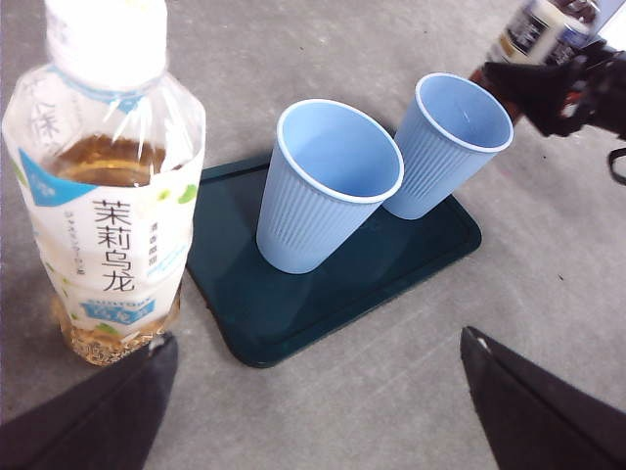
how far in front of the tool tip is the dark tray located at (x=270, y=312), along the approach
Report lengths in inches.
Roughly 6.7 inches ahead of the tips.
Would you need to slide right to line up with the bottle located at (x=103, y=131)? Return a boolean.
false
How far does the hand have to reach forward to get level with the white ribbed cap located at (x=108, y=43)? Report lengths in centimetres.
Roughly 2.1 centimetres ahead of the tips.
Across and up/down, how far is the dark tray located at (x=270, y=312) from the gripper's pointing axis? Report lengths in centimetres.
The sideways and vertical offset from the gripper's axis to the dark tray located at (x=270, y=312) is 3.6 centimetres left and 9.0 centimetres down.
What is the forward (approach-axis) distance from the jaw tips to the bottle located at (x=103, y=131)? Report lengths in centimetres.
Around 2.9 centimetres forward.
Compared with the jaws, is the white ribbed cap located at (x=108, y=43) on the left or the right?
From what I can see, left.
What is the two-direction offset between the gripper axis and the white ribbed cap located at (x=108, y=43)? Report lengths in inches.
It's 2.2 inches left and 3.0 inches up in the gripper's frame.
